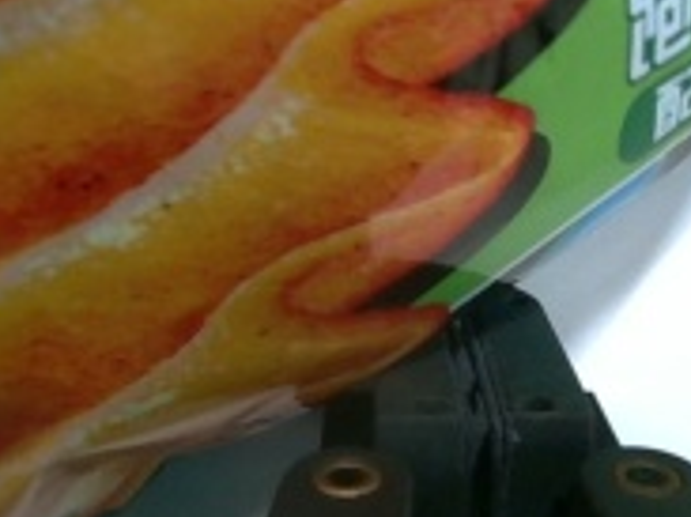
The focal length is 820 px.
How far back from the lens is the surface at x=394, y=503? In centimeters, please. Number only.
Answer:
7
How far back from the lens is the surface at x=541, y=167? In centimeters, please. Number only.
Answer:
10
How far back from the lens is the surface at x=632, y=239? In centimeters, please. Number only.
Answer:
13
How far back from the lens is the surface at x=575, y=284? In centimeters, please. Number only.
Answer:
13
How far back from the lens is the surface at x=617, y=375? In centimeters, please. Number only.
Answer:
12
How far back from the lens is the surface at x=594, y=360? In centimeters, please. Number only.
Answer:
12
